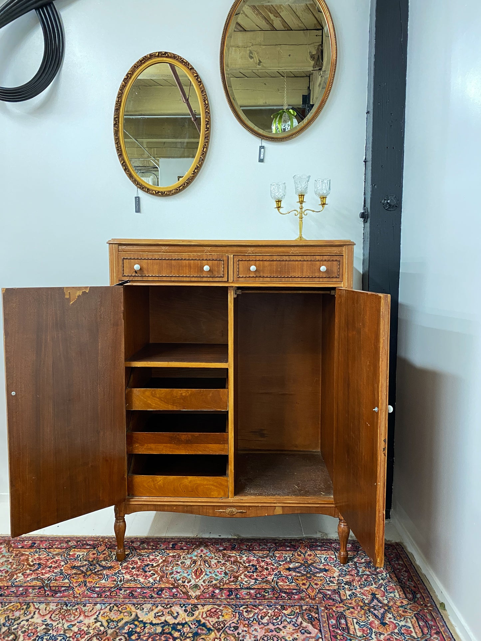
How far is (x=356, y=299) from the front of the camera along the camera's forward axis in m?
1.49

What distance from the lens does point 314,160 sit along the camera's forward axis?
211 centimetres

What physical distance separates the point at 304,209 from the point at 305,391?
946mm

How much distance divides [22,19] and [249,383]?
215 centimetres

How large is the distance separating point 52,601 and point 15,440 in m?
0.60

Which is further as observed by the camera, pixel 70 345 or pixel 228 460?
pixel 228 460

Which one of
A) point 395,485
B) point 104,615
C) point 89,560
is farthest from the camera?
point 395,485

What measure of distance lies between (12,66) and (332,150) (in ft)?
5.40

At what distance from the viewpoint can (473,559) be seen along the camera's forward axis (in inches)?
52.2

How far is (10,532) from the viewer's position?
1.99 m

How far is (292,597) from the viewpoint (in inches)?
61.1

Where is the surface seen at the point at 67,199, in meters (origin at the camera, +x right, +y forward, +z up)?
(-0.89, 2.17, 0.62)

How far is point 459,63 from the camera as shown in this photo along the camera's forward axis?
1482mm

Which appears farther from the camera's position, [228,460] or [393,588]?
[228,460]

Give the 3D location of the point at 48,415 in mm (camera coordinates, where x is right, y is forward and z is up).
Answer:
(-698, 1540, -346)

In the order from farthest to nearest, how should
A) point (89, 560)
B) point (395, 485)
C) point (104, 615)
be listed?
point (395, 485) > point (89, 560) > point (104, 615)

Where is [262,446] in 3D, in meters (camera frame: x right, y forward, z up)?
(0.12, 2.28, -0.68)

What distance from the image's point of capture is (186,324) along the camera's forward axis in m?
2.23

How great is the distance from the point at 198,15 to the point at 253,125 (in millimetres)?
586

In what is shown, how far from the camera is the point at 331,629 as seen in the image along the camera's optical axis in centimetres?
141

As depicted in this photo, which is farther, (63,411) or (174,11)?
(174,11)

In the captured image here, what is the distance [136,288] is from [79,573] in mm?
1190

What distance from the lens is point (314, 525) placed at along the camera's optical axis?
6.68ft
